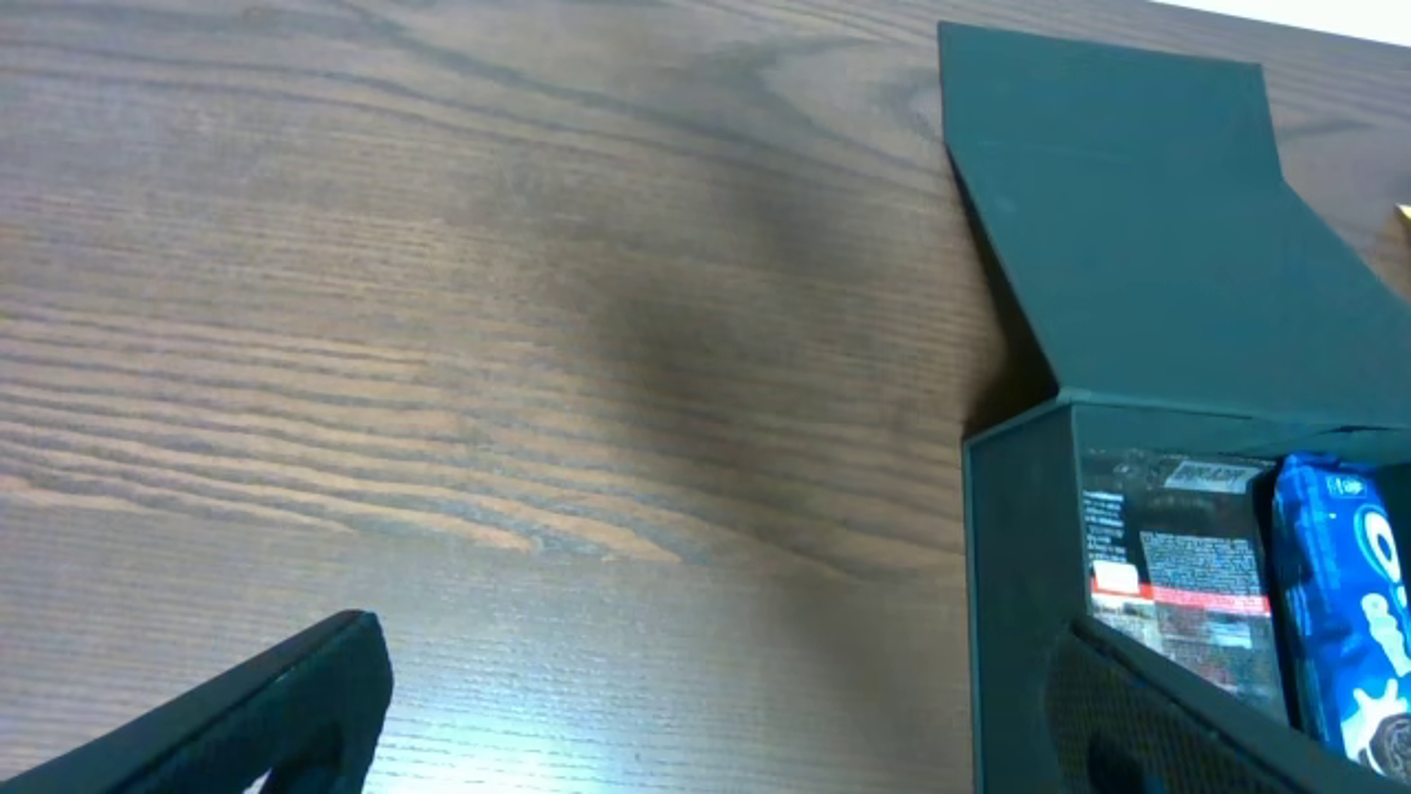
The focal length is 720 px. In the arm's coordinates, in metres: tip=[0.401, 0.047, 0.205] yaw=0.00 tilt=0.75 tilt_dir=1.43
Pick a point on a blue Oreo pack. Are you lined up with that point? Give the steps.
Blue Oreo pack: pixel (1334, 543)
Spot straight below the gripper: (638, 623)
Offset right in the picture ≈ 0.293 m
Offset up in the picture ≈ 0.035 m
Picture right, in the arm's axes = (cos(yaw), sin(yaw)) = (cos(0.00), sin(0.00)) = (1.000, 0.000)
Picture up, in the arm's axes = (-sin(yaw), cos(yaw)) = (0.000, 1.000)
Move = offset right × picture right + offset up × picture up = 0.293 × (1.000, 0.000) + 0.035 × (0.000, 1.000) = (0.293, 0.035) m
Goal = tip + move = (0.401, 0.047) + (0.293, 0.035) = (0.694, 0.082) m
Distance to move = √(0.293² + 0.035²) = 0.295 m
Lined up (within 0.02 m)? 0.295 ≥ 0.02, so no
